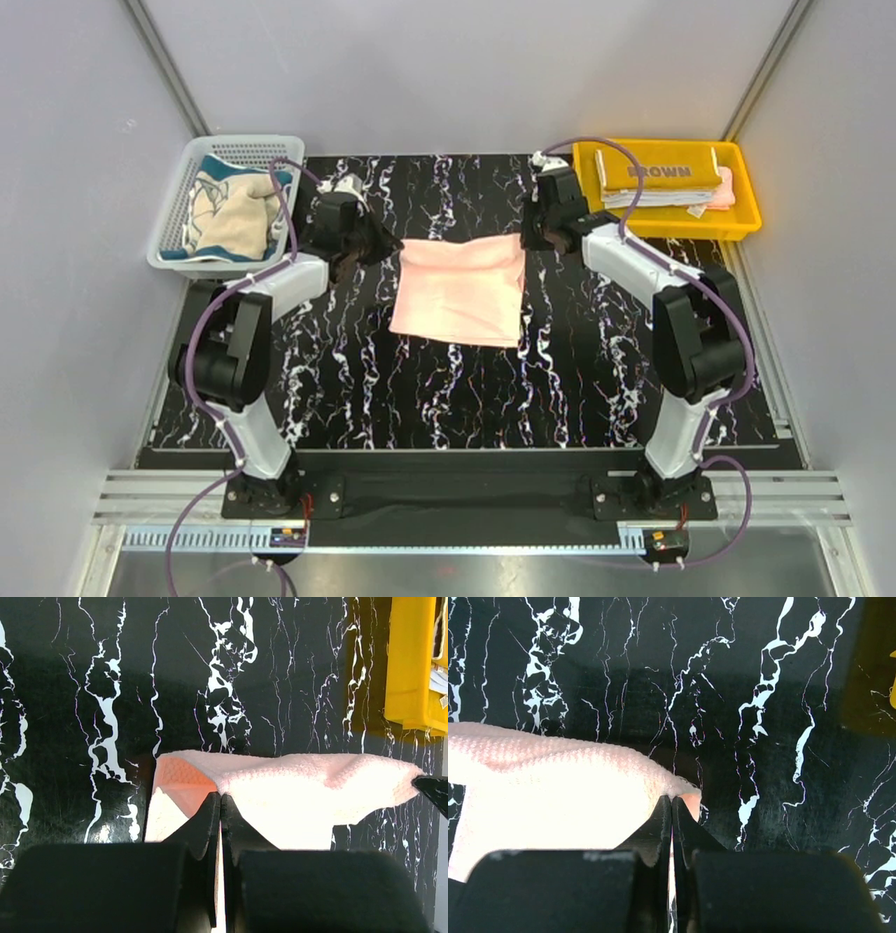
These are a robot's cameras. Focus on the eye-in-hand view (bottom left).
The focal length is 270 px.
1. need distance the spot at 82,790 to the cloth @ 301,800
Around 15.1 centimeters
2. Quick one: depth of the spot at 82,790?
Around 18.9 centimeters
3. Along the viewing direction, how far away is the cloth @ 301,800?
Around 18.3 centimeters
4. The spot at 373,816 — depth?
Around 43.3 centimeters
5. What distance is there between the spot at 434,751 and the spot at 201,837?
Around 66.9 centimeters
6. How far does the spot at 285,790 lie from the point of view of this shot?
Around 17.2 centimeters
